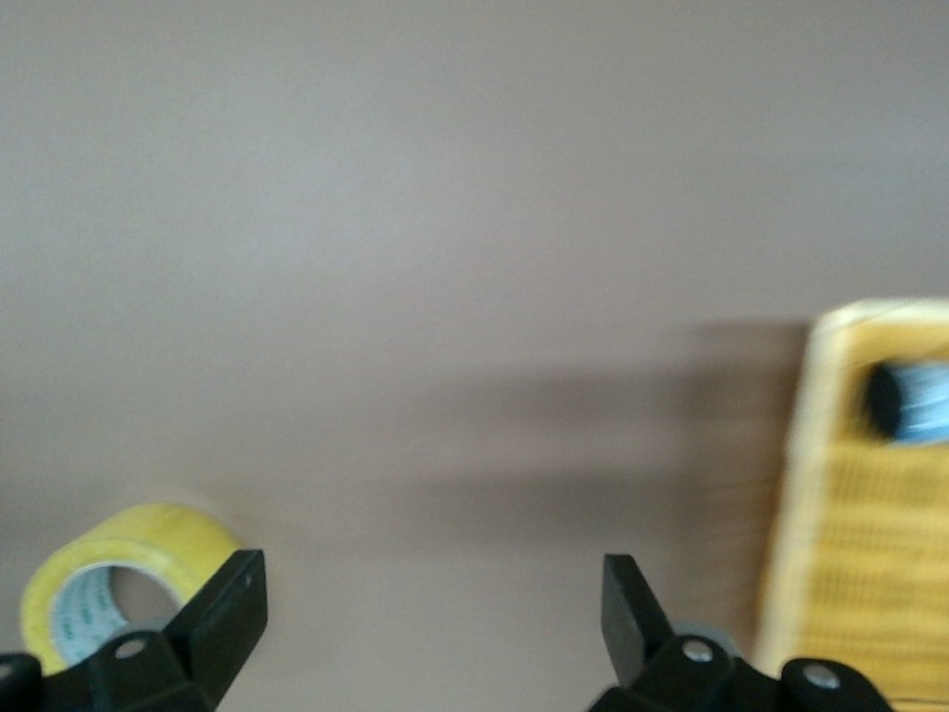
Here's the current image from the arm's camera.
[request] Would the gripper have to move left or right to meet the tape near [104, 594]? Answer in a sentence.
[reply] The tape near [104, 594] lies to the gripper's left.
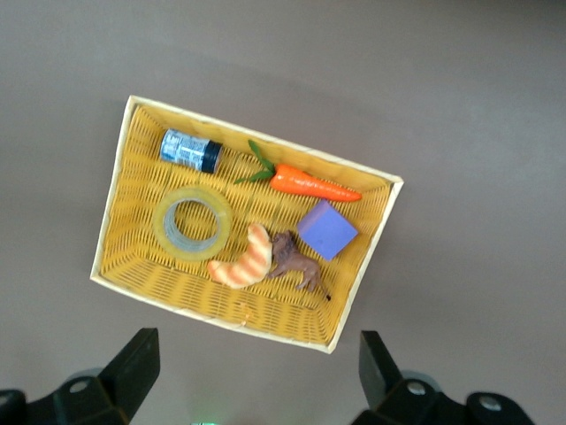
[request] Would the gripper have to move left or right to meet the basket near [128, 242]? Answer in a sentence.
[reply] The basket near [128, 242] lies to the gripper's left.
